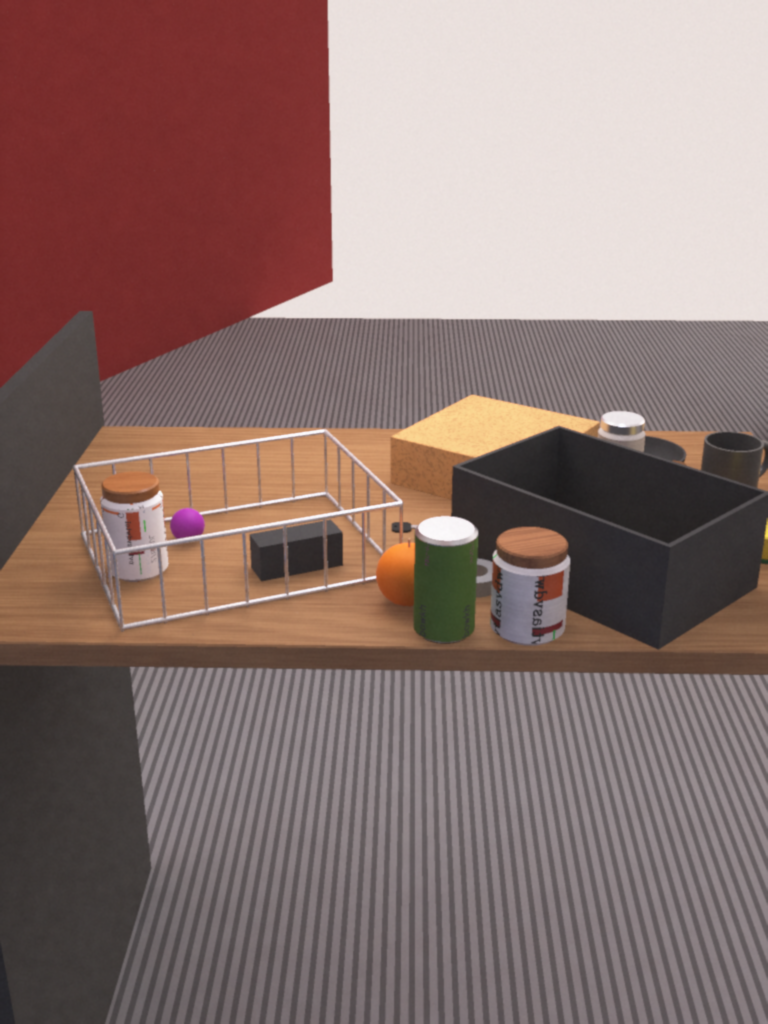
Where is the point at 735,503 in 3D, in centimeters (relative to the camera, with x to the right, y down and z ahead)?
(40.2, -1.0, 132.6)

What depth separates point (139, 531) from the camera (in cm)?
132.5

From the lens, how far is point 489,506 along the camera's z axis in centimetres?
134.0

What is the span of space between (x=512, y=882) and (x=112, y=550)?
1285 mm

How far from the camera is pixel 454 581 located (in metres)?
1.194

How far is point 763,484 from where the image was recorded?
5.318ft

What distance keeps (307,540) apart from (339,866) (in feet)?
3.536

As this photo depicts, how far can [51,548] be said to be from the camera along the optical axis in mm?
1436

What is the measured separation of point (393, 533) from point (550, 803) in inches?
44.60

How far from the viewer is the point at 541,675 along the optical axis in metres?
2.838

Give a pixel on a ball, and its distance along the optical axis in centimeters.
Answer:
[187, 523], 142.6 centimeters

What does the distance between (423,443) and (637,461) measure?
0.992 ft

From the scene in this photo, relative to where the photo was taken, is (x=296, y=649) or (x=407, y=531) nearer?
(x=296, y=649)

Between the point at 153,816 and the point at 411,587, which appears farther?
the point at 153,816

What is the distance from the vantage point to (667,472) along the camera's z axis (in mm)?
1382

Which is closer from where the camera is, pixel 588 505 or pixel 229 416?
pixel 588 505

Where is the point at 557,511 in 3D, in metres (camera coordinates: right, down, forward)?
(0.189, -0.001, 1.265)

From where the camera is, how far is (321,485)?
5.306 feet
